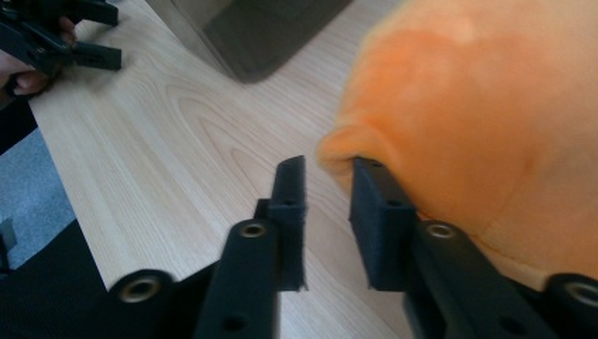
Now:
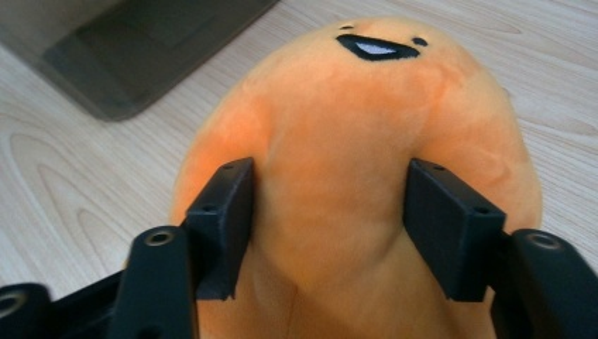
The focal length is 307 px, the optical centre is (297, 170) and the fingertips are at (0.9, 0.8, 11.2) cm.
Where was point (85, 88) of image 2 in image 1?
[227, 59]
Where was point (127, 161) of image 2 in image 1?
[264, 112]
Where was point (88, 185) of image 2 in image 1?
[236, 131]
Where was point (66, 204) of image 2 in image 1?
[222, 145]
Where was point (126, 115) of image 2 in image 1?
[260, 77]
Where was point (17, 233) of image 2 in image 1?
[191, 166]
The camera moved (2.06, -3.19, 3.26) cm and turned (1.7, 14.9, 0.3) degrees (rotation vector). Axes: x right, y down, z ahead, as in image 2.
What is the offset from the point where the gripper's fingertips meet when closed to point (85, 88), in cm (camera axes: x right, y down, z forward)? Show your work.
Match in image 1: (227, 59)
Lens distortion: small
With the camera's turn undone = (227, 59) rotated by (-1.7, -14.9, -0.3) degrees = (136, 59)
Parallax in x = 136 - 85 = 51 px
Pixels from centre = 136 - 297 = -161 px
Depth = (focal length * move right - pixels from centre * move ahead) / parallax = (307 * 2.06 - (-161) * 3.26) / 51 = (632.42 - (-524.86)) / 51 = 1157.28 / 51 = 22.7 cm
Right of the camera ~ -15.9 cm
Down from the camera ~ -6.1 cm
Offset = (right, down, depth) - fingertips = (-15.9, -6.1, 22.7) - (0.9, 0.8, 11.2) = (-16.8, -6.9, 11.5) cm
If I closed now, would that point be between the fingertips? no
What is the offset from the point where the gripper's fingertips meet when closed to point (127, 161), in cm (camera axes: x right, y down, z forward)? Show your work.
Match in image 1: (264, 112)
Lens distortion: small
With the camera's turn undone = (264, 112) rotated by (-1.7, -14.9, -0.3) degrees = (179, 118)
Parallax in x = 179 - 127 = 52 px
Pixels from centre = 179 - 297 = -118 px
Depth = (focal length * move right - pixels from centre * move ahead) / parallax = (307 * 2.06 - (-118) * 3.26) / 52 = (632.42 - (-384.68)) / 52 = 1017.1 / 52 = 19.6 cm
Right of the camera = (x - centre x) * depth / focal length = (127 - 297) * 19.6 / 307 = -10.9 cm
Down from the camera = (y - centre y) * depth / focal length = (161 - 170) * 19.6 / 307 = -0.6 cm
Offset = (right, down, depth) - fingertips = (-10.9, -0.6, 19.6) - (0.9, 0.8, 11.2) = (-11.8, -1.4, 8.4) cm
If I closed now, would that point be between the fingertips? no
